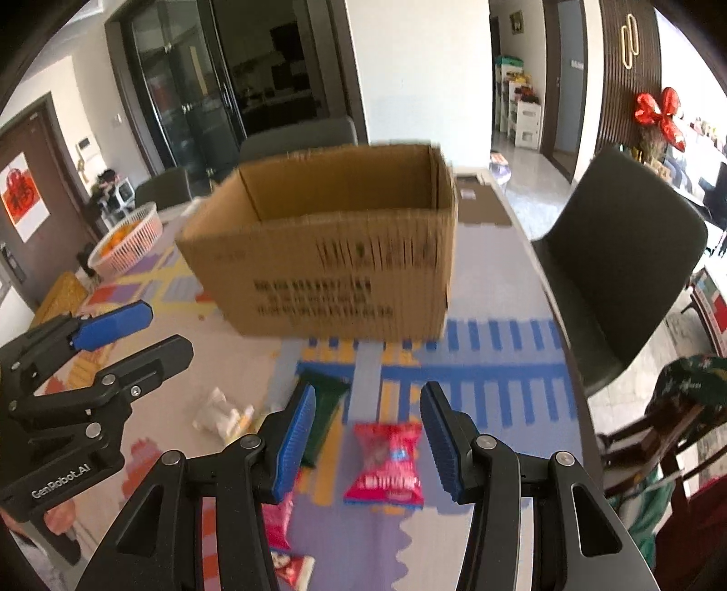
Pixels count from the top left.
depth offset the point at (202, 116) relative to the crumpled white wrapper near (223, 412) (inches) ... 37.6
the green packet near (323, 409) depth (inches) ... 9.3
distance from camera to the red snack bag near (386, 462) (inches) ... 7.2
deeper of the point at (479, 257) and the patterned tablecloth near (482, 355) ... point at (479, 257)
the point at (357, 552) distance from viewpoint (inches) ... 6.3
distance camera to the point at (174, 145) (inches) ... 52.5
range to the point at (547, 162) (inches) ... 90.5
